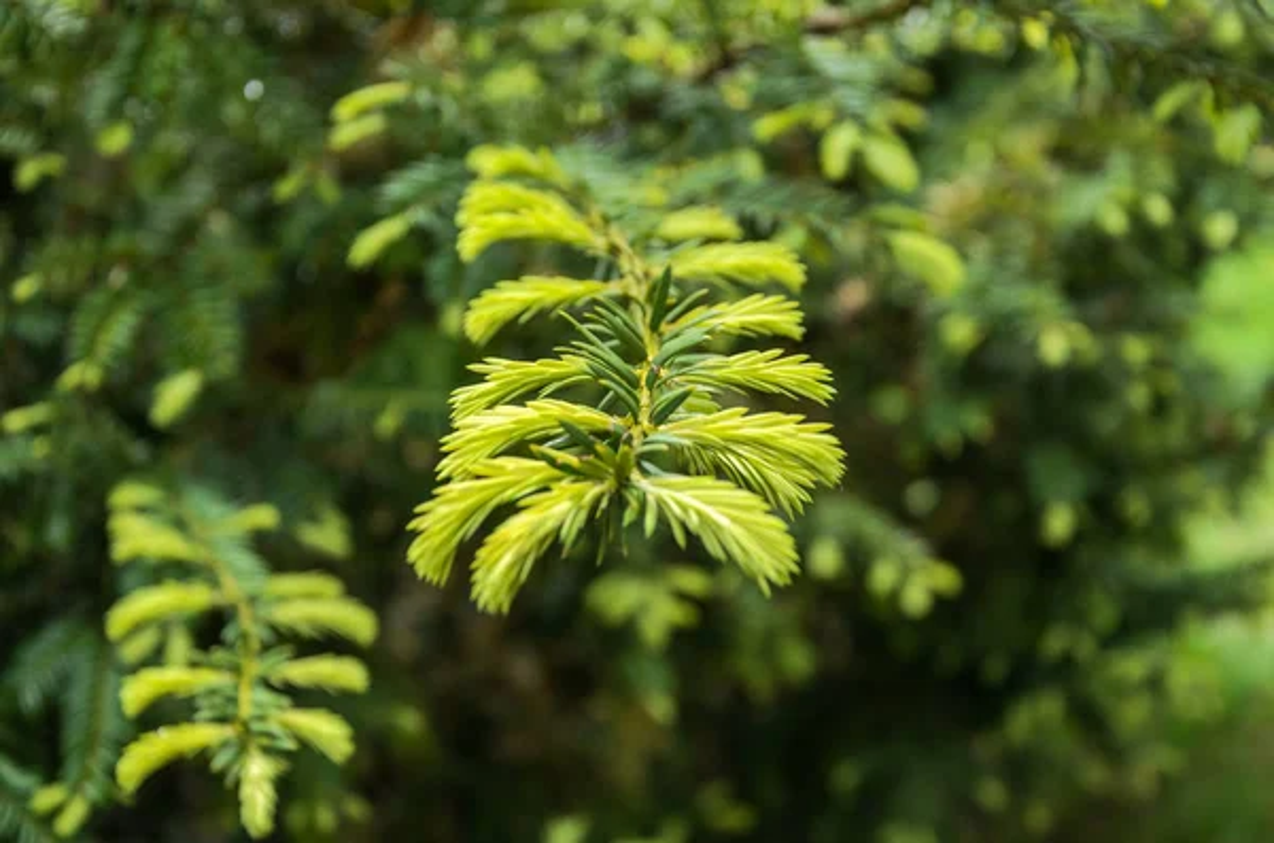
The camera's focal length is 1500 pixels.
Edge to edge, the fir tree sprig at (625,389) spans 78 millimetres.
